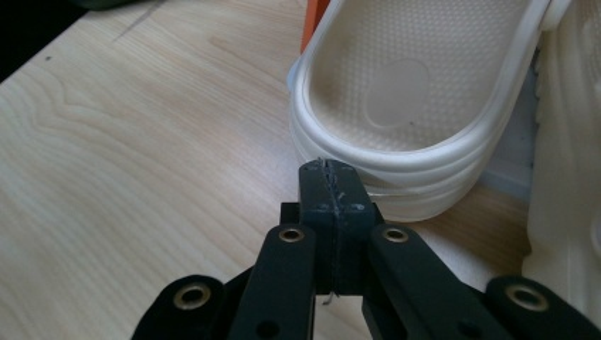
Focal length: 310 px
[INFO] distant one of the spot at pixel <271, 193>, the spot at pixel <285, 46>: spot at pixel <285, 46>
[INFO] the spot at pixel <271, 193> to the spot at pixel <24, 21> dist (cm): 33.1
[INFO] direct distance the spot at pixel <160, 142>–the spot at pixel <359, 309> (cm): 15.9
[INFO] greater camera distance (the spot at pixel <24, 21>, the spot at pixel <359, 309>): spot at pixel <24, 21>
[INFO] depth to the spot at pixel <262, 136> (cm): 18.8
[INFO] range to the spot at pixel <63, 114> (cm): 24.2
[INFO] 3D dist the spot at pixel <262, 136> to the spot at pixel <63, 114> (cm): 17.5
